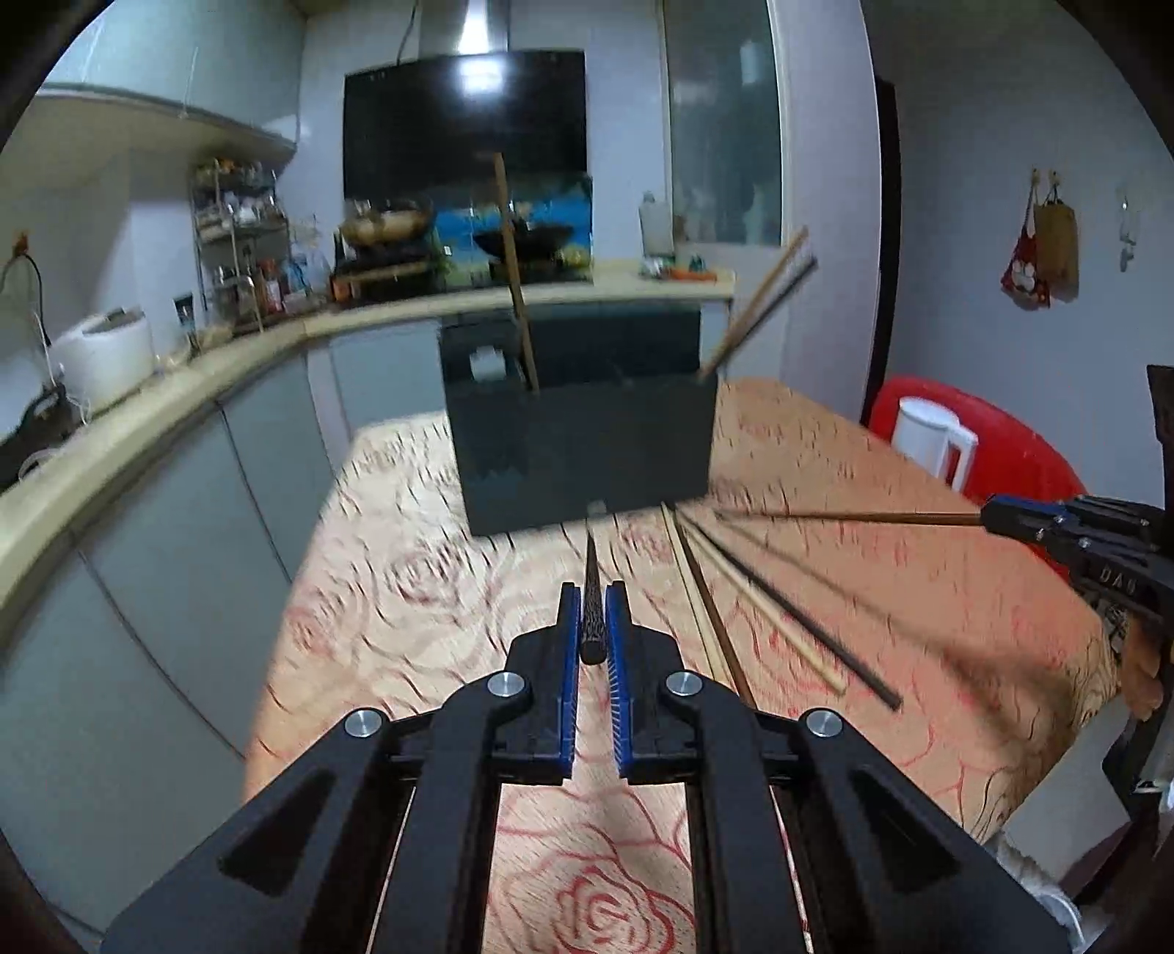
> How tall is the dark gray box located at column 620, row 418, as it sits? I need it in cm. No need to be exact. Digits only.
16
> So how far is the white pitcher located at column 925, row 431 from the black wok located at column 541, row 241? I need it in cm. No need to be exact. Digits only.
110
